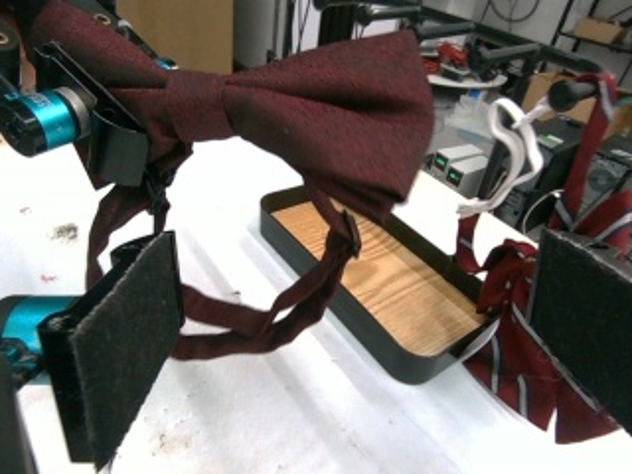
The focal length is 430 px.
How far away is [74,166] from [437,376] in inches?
15.40

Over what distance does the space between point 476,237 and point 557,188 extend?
1324 mm

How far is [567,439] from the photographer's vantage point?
0.696ft

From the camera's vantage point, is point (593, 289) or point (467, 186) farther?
point (467, 186)

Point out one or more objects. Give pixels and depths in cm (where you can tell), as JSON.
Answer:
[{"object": "white elastic band", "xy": [518, 153]}, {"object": "striped red bow tie", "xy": [526, 346]}, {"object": "wooden floor", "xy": [386, 287], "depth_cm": 33.1}]

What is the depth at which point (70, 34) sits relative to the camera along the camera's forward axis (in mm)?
123

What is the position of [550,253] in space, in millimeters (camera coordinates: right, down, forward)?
(51, 4, 94)

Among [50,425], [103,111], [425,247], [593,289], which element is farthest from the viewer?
[425,247]

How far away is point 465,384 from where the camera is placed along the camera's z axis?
0.922ft

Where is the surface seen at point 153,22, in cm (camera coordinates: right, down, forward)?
(-65.2, -85.8, 169.7)

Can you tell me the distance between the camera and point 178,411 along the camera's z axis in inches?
9.52

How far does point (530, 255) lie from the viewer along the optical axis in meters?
0.256

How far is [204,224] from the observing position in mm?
381

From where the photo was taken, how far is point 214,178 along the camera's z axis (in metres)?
0.445

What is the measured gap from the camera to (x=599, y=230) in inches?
7.79

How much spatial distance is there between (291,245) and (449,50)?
9.410 ft

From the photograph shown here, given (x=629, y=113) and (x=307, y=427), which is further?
(x=629, y=113)
